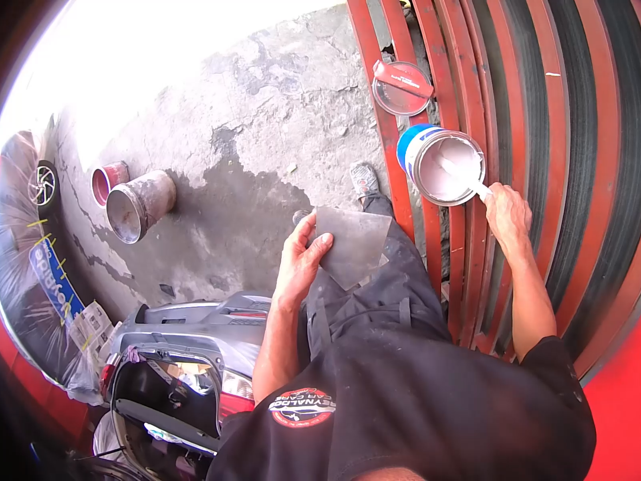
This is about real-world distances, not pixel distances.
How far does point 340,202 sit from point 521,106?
0.955 meters

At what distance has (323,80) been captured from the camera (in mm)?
927

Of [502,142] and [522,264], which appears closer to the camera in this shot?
[522,264]

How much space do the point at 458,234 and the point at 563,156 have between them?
18.27 inches

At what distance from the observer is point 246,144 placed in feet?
3.675

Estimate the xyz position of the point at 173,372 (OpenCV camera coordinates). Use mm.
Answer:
(-1037, 854, 1278)

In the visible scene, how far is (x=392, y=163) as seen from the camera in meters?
0.643

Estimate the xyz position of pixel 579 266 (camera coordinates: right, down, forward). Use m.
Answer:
(0.550, 0.050, 0.306)

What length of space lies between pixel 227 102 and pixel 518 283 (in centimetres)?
130.1

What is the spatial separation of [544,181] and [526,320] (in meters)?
0.505

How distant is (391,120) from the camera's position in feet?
1.927

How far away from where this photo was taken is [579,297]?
1.078 ft

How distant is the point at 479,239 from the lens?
736mm

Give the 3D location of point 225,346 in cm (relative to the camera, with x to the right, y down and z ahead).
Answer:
(-40.7, 42.7, 90.1)

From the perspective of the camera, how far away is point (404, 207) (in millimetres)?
710

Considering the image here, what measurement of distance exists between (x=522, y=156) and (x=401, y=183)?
0.360 meters

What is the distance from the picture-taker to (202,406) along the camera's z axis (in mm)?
1300

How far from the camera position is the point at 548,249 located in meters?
0.432

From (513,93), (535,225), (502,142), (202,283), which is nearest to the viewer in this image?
(513,93)

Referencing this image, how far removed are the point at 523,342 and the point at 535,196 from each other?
0.556 meters

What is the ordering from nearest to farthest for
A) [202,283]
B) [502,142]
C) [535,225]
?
[535,225] → [502,142] → [202,283]

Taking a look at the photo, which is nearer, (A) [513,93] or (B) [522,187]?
(A) [513,93]

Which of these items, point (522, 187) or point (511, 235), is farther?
point (522, 187)
